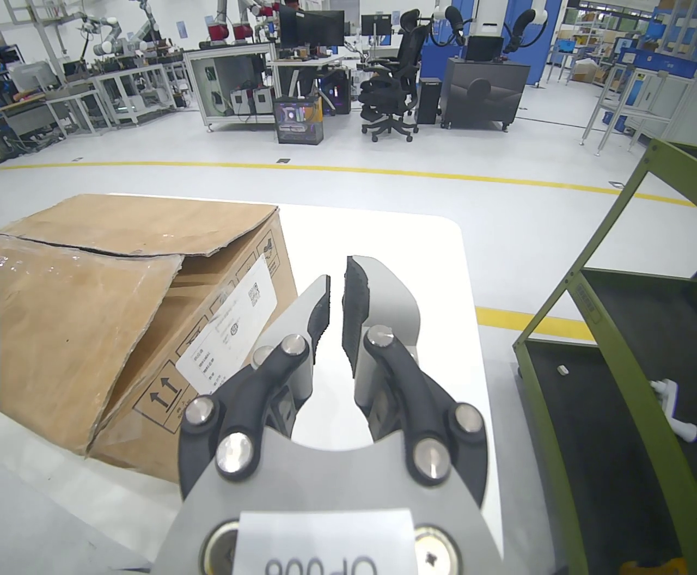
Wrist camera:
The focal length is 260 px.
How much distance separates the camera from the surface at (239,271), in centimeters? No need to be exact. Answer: 22 centimeters
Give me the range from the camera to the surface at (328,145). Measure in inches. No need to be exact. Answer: 104 inches
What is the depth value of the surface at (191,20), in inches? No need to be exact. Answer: 166 inches
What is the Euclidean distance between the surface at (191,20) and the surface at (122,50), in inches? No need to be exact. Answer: 59 inches
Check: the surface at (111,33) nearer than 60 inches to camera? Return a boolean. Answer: false
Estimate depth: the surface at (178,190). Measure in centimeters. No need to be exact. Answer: 213 centimeters
